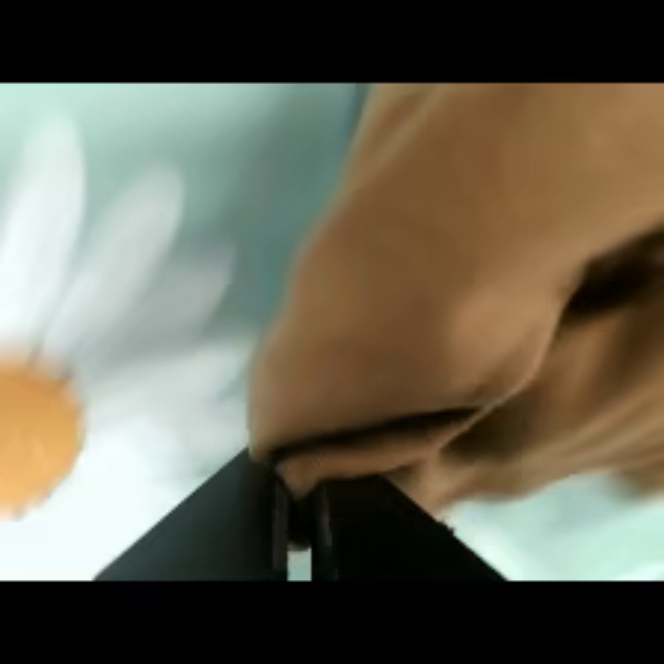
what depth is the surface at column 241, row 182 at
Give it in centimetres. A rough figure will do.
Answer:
16
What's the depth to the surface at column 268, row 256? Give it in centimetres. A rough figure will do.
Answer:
17
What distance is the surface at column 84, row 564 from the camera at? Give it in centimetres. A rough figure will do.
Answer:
18
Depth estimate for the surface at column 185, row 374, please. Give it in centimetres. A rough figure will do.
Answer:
18
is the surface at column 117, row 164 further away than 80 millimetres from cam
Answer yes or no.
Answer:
Yes
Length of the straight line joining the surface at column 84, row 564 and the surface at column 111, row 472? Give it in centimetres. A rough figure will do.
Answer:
3
